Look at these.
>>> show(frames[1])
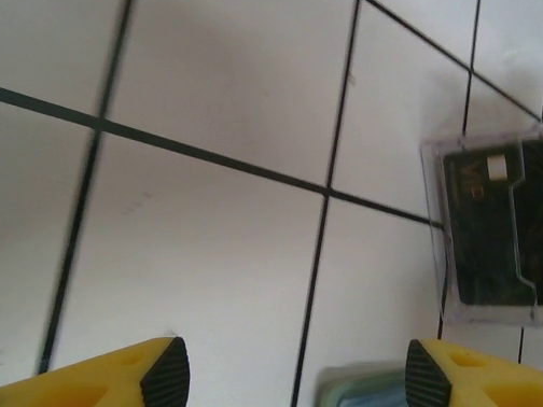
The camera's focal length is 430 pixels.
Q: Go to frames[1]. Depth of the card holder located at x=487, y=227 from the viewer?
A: Looks like 22.1 cm.
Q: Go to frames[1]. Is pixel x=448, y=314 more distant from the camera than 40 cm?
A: Nope.
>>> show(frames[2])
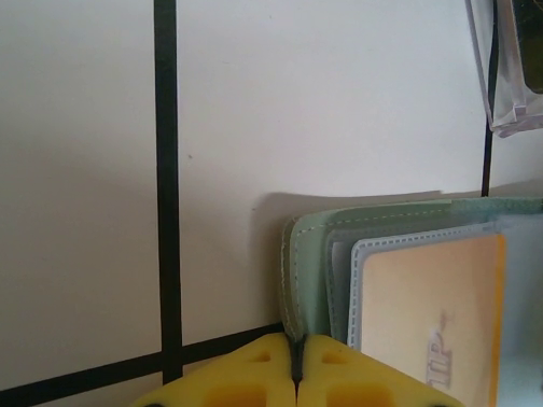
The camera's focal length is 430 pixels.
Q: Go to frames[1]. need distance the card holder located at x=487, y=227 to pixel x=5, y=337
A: 21.6 cm or so.
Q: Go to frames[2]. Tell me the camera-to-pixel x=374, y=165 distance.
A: 10.4 cm.
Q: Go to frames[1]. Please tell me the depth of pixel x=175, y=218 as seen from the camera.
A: About 15.4 cm from the camera.
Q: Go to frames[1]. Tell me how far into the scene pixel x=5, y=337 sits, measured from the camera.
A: Approximately 12.6 cm.
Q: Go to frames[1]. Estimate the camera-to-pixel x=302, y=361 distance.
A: It's roughly 18.5 cm from the lens.
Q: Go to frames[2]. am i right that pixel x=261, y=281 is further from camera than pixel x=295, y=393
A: Yep.
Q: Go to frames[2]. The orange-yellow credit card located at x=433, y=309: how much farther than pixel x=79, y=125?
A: 3.3 cm.
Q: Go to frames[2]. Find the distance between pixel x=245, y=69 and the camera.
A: 8.4 cm or so.
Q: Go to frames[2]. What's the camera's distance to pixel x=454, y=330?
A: Maybe 10.9 cm.
